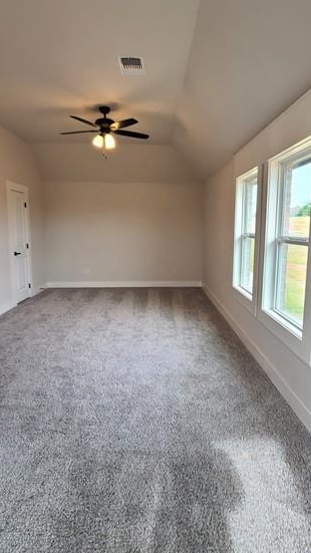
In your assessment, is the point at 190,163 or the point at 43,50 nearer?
the point at 43,50

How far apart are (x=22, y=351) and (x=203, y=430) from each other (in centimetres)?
223

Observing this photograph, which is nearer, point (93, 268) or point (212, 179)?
point (212, 179)

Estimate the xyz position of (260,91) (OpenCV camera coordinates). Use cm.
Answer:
(83, -146, 234)

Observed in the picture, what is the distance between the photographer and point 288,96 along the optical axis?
7.11 ft

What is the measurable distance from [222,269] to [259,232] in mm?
1843

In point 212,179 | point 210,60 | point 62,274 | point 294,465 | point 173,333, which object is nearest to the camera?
point 294,465

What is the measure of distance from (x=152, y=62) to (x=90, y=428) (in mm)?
3104

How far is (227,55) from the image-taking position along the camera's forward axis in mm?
2278

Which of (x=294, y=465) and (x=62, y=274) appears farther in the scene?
(x=62, y=274)

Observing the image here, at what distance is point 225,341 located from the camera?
11.5 feet

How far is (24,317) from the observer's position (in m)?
4.60

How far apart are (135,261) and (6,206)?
9.16 ft

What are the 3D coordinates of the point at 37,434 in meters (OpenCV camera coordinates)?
(-0.75, 1.02, 2.01)

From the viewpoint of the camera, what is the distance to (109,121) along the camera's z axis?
376 cm

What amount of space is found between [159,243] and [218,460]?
532cm

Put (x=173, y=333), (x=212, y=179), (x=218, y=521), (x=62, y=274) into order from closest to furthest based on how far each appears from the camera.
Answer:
(x=218, y=521) → (x=173, y=333) → (x=212, y=179) → (x=62, y=274)

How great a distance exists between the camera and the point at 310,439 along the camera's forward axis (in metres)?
1.86

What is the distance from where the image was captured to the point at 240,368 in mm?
2826

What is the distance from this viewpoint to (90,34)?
7.89 ft

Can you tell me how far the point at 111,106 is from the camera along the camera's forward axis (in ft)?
12.5

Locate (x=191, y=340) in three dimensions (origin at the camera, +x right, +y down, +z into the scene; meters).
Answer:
(0.44, 0.75, 3.59)

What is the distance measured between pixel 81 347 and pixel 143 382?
42.7 inches
